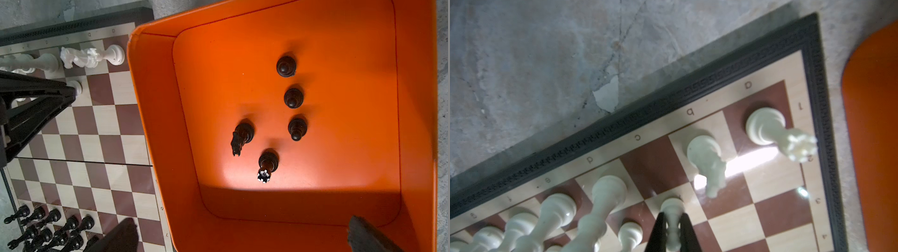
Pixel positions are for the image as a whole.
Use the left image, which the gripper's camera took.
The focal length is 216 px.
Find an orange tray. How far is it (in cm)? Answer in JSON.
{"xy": [417, 84], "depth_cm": 12.3}
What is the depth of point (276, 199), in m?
0.20
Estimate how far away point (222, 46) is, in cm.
18.8
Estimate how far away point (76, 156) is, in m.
0.26
